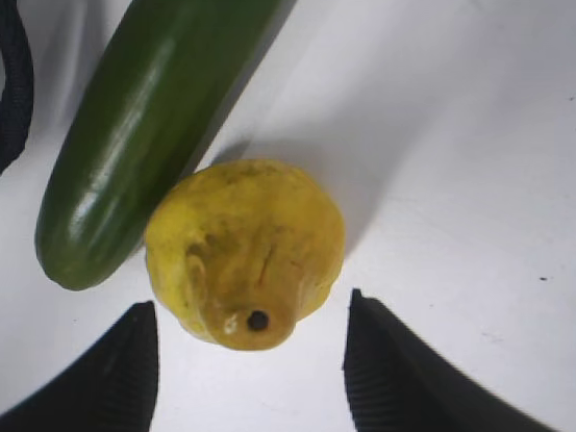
**Question:** How far is the pear at pixel 247,253 from my fingertips?
**Answer:** 1.3 inches.

**Question:** If the jaws kept going straight ahead, would they pass within 1.2 inches of the cucumber at pixel 146,128? Write 1 for yes and 0 for no.
**Answer:** 0

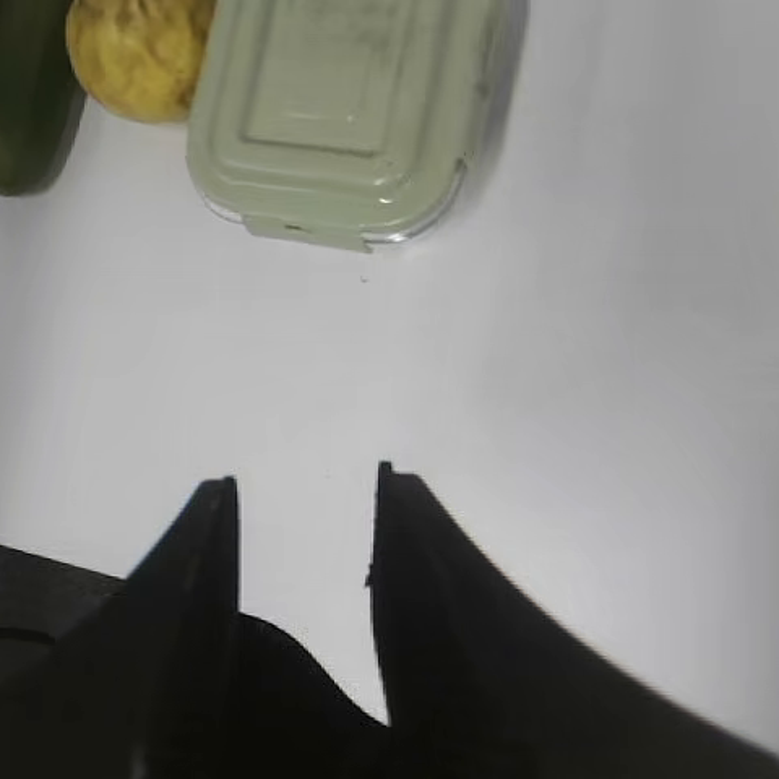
**Question:** How far is the box at pixel 348,109 from my fingertips?
**Answer:** 7.3 inches.

**Question:** If the jaws kept going straight ahead, would they pass within 2 inches of the pear at pixel 133,57? Write 1 for yes and 0 for no.
**Answer:** 0

